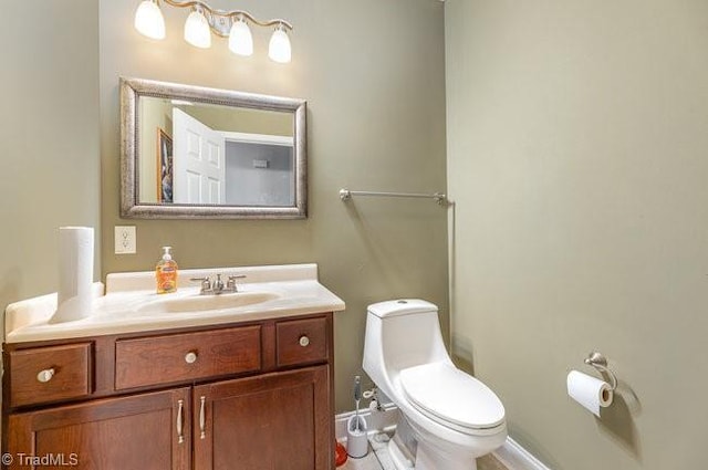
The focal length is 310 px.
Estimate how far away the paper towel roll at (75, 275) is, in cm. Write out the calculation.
Edges: (80, 226), (71, 321)
Real size ~ 28.1 cm
Size in the image = sqrt((80 - 71)**2 + (321 - 226)**2) = 95 px
Distance = focal length * real size / size in the image = 310 * 28.1 / 95 = 91.7 cm
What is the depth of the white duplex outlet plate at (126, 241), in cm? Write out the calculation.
Edges: (125, 225), (125, 254)
Real size ~ 12.6 cm
Size in the image = 254 - 225 = 29 px
Distance = focal length * real size / size in the image = 310 * 12.6 / 29 = 134.7 cm
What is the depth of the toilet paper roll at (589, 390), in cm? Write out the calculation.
Edges: (567, 374), (610, 405)
Real size ~ 18.0 cm
Size in the image = sqrt((610 - 567)**2 + (405 - 374)**2) = 53 px
Distance = focal length * real size / size in the image = 310 * 18.0 / 53 = 105.3 cm
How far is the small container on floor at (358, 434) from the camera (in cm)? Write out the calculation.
Edges: (357, 414), (357, 458)
Real size ~ 21.7 cm
Size in the image = 458 - 414 = 44 px
Distance = focal length * real size / size in the image = 310 * 21.7 / 44 = 152.9 cm
